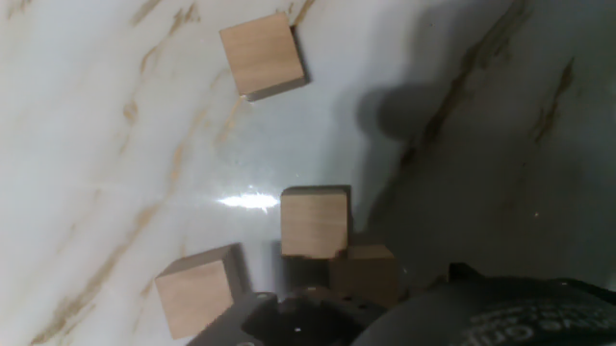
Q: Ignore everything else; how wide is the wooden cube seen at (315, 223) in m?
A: 0.030 meters.
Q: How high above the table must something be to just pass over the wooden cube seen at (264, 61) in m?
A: 0.030 meters.
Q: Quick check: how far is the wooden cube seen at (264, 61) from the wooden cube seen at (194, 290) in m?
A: 0.105 meters.
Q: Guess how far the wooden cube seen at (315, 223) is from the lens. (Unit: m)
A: 0.195 meters.
